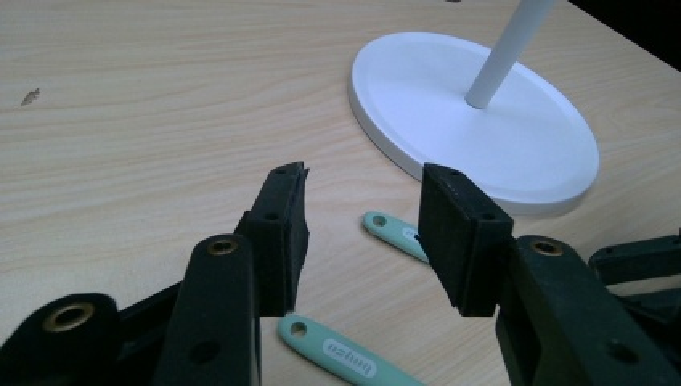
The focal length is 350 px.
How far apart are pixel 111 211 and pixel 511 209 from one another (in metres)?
0.232

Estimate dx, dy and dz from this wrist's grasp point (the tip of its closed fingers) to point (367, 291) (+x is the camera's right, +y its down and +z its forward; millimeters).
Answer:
(3, 48, 64)

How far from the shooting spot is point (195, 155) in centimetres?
20.6

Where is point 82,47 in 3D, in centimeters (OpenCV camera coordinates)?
(-18.1, -10.2, 24.3)

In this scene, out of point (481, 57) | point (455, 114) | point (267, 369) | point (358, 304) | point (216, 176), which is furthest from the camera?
point (481, 57)

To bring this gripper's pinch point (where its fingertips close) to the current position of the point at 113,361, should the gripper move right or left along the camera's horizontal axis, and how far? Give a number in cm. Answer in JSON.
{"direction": "left", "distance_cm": 4.8}

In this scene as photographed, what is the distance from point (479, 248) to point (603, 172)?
0.275 m

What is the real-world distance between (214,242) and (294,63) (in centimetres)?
24.1

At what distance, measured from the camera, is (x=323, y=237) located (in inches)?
7.48

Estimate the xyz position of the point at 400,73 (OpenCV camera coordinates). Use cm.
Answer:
(5.0, -10.0, 28.9)

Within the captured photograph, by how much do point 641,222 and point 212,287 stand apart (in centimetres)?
31.1

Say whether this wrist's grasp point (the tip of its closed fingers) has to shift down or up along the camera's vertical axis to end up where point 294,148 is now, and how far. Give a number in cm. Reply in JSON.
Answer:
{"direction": "up", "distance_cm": 3.1}

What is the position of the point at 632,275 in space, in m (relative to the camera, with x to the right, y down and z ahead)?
(0.155, 0.044, 0.184)

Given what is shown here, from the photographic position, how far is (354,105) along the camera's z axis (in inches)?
10.18

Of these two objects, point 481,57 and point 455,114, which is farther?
point 481,57

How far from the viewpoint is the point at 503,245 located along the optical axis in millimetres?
79

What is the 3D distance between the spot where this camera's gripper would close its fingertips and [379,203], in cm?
10.2

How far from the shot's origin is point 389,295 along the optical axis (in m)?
0.177

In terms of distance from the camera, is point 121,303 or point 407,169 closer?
point 121,303

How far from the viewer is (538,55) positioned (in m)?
0.400

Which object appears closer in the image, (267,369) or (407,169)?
(267,369)

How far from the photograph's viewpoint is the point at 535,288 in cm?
6.3

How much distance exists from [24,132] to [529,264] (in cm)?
24.7

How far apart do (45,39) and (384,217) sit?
0.262m

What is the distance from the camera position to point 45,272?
149 millimetres

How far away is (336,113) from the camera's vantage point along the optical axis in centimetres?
25.7

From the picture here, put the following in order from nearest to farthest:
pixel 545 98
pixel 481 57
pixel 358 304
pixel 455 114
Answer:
pixel 358 304 < pixel 455 114 < pixel 545 98 < pixel 481 57
